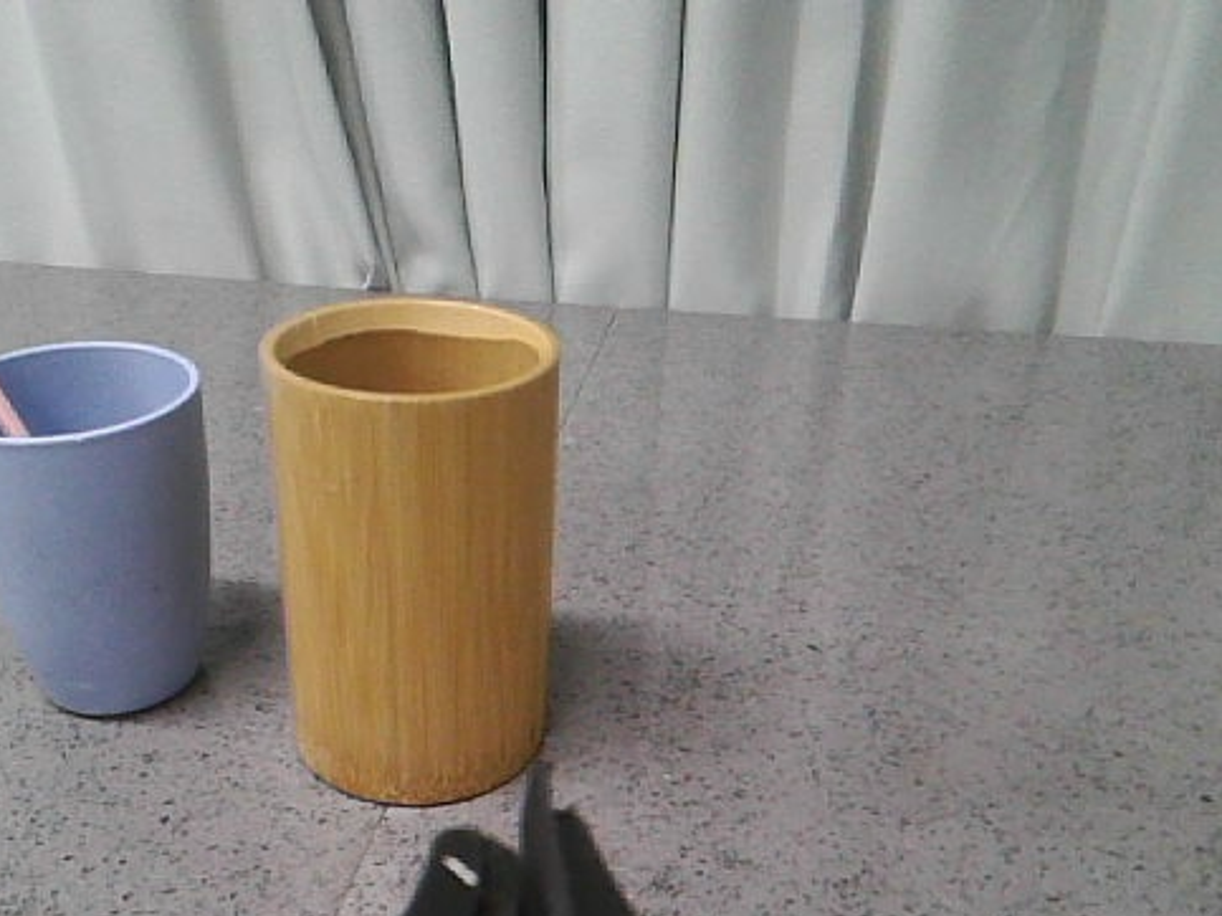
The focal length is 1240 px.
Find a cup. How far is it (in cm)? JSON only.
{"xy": [84, 512], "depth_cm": 36.0}
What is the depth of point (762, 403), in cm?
64.0
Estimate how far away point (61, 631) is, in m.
0.385
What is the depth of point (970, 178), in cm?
69.6
